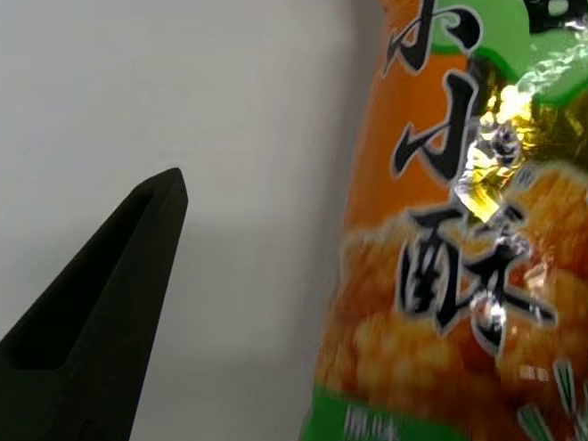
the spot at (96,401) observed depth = 8.2 cm
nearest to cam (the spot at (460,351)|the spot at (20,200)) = the spot at (460,351)
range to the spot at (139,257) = 9.7 cm
